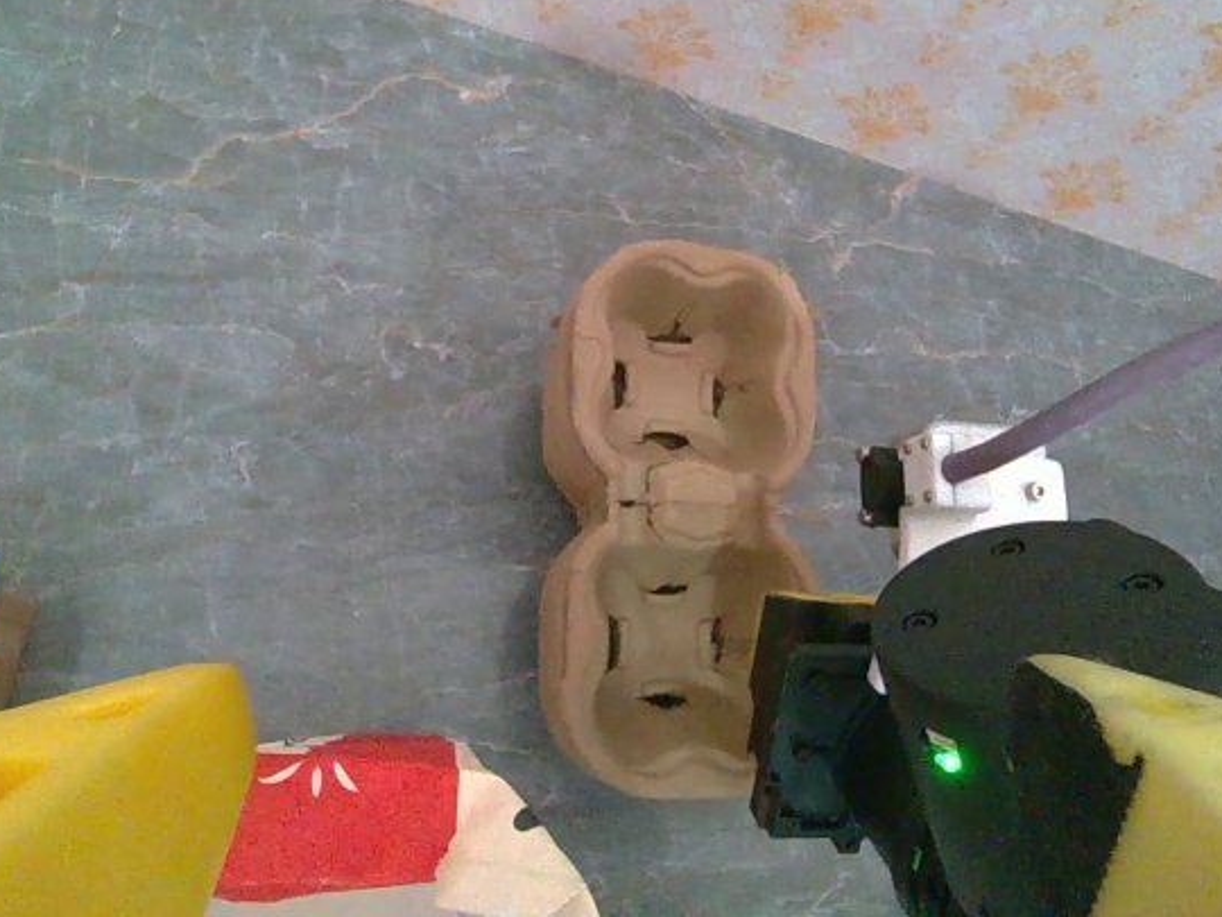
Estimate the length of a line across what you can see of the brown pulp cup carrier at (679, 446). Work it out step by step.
Real size: about 21.8 cm
Endpoints: (673, 795), (683, 243)
Size in the image = sqrt((683 - 673)^2 + (795 - 243)^2) = 552 px
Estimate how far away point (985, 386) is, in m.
0.53
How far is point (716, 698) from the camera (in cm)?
36.4
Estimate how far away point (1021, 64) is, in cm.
49.8
